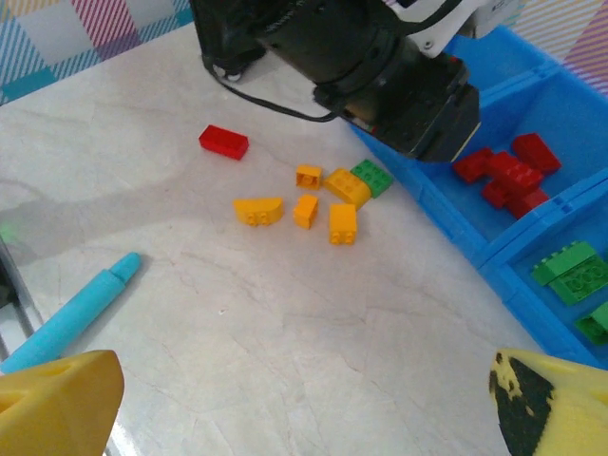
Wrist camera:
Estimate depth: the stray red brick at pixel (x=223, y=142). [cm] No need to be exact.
53 centimeters
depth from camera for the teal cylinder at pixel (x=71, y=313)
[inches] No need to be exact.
15 inches
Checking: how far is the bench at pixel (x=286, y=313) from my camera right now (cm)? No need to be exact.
42 centimeters
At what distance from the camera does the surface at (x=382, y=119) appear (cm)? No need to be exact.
25 centimeters
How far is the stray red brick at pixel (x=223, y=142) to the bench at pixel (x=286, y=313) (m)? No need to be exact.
0.26 meters
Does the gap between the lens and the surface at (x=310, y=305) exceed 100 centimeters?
No
